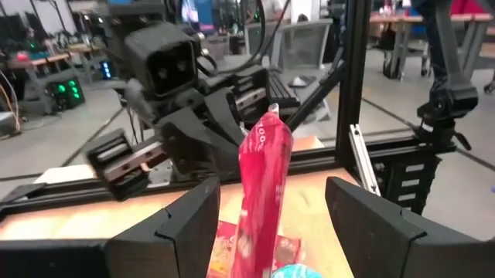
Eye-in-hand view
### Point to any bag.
x=263, y=185

